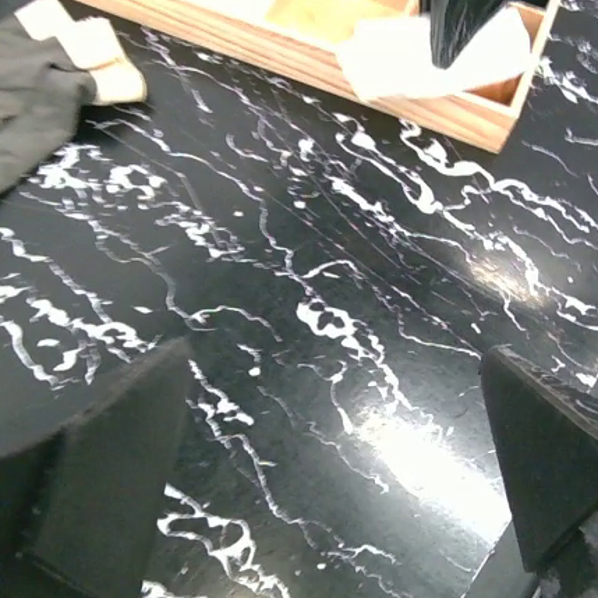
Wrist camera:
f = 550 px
(1) Which way is the wooden compartment tray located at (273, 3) from the gripper, left or right? Tell me briefly.
Solution: It's left for the wooden compartment tray.
(2) Distance the end effector must still advance to come level with the wooden compartment tray? Tell me briefly.
Solution: Roughly 386 mm ahead of the tips.
